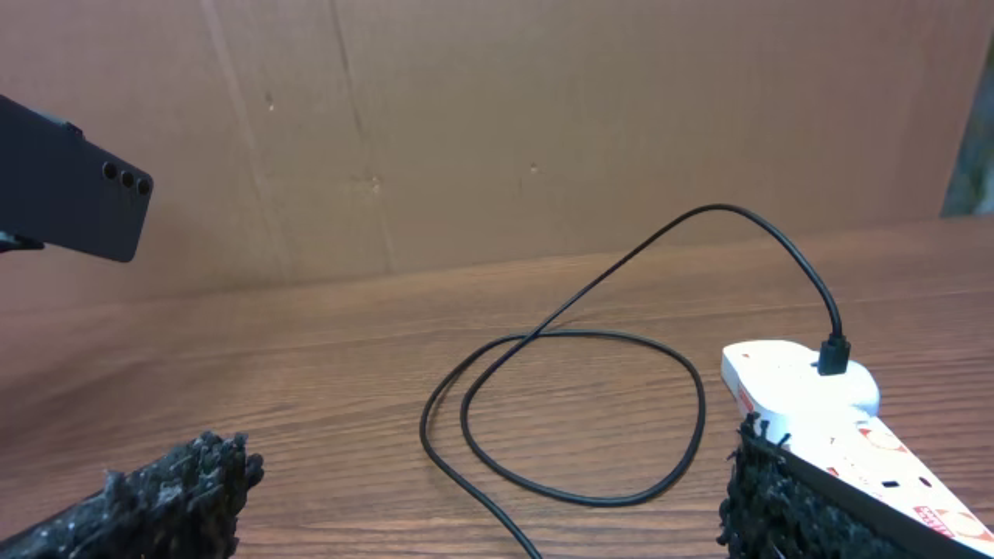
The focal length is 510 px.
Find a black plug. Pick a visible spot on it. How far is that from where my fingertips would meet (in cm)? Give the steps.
Where the fingertips would meet: at (491, 462), depth ≈ 9.5 cm
Black plug: at (833, 357), depth ≈ 28.1 cm
Ahead = object depth - fingertip depth = 28.1 - 9.5 = 18.6 cm
Right of the fingertips ≈ 19.2 cm
Down from the fingertips ≈ 1.1 cm
Distance = √(ahead² + right² + down²) = √(18.6² + 19.2² + 1.1²) = 26.8 cm
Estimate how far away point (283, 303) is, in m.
0.616
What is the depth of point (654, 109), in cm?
55.0
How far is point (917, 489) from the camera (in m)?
0.248
